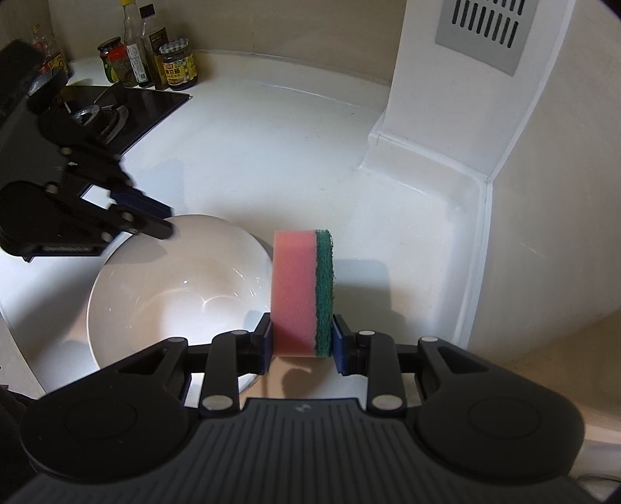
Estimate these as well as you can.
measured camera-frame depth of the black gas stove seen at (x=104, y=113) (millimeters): 415
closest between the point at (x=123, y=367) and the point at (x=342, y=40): point at (x=123, y=367)
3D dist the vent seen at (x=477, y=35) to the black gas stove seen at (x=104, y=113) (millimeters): 586
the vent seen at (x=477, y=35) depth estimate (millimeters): 168
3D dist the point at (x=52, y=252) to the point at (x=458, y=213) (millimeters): 396
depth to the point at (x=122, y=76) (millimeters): 504
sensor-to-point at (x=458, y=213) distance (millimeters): 315
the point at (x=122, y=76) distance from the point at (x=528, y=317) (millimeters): 803
